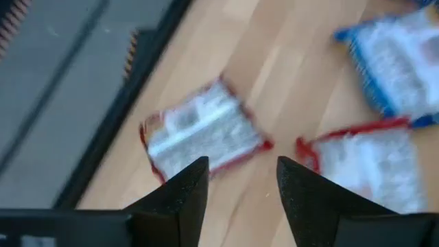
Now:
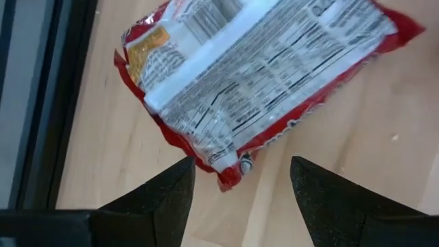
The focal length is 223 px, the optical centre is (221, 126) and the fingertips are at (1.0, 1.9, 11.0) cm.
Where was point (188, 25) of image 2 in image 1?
[174, 123]
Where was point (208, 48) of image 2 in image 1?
[179, 135]
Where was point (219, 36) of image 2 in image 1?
[185, 130]
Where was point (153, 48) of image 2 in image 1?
[157, 128]
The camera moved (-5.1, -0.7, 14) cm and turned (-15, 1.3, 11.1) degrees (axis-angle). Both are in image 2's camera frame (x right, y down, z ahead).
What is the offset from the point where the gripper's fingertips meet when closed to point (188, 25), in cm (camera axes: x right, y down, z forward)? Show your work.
In image 1: (174, 123)
Lens distortion: small
Without the rotation = (174, 123) rotated by (15, -1.3, -11.1) degrees = (162, 73)
Parallax in y = 73 − 25 = 48 px
Pixels from centre = 73 − 126 = -53 px
Depth = (focal length × move down − pixels from centre × move ahead) / parallax = (223 × (-0.7) − (-53) × 14) / 48 = (-156.1 − (-742)) / 48 = 585.9 / 48 = 12.2 cm
Right of the camera = (x − centre x) × depth / focal length = (188 − 221) × 12.2 / 223 = -1.8 cm
Down from the camera = (y − centre y) × depth / focal length = (25 − 126) × 12.2 / 223 = -5.5 cm
From the fingertips = (right, down, depth) − fingertips = (-1.8, -5.5, 12.2) − (1.0, 1.9, 11.0) = (-2.8, -7.4, 1.2) cm
Would closing now pinch that exact spot? no
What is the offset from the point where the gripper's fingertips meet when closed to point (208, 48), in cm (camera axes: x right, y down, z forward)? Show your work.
In image 1: (179, 135)
Lens distortion: small
Without the rotation = (179, 135) rotated by (15, -1.3, -11.1) degrees = (170, 85)
Parallax in x = 170 − 208 = -38 px
Pixels from centre = 170 − 221 = -51 px
Depth = (focal length × move right − pixels from centre × move ahead) / parallax = (223 × (-5.1) − (-51) × 14) / (-38) = (-1137.3 − (-714)) / (-38) = -423.3 / (-38) = 11.1 cm
Right of the camera = (x − centre x) × depth / focal length = (208 − 221) × 11.1 / 223 = -0.6 cm
Down from the camera = (y − centre y) × depth / focal length = (48 − 126) × 11.1 / 223 = -3.9 cm
From the fingertips = (right, down, depth) − fingertips = (-0.6, -3.9, 11.1) − (1.0, 1.9, 11.0) = (-1.6, -5.8, 0.1) cm
Would closing now pinch that exact spot? no
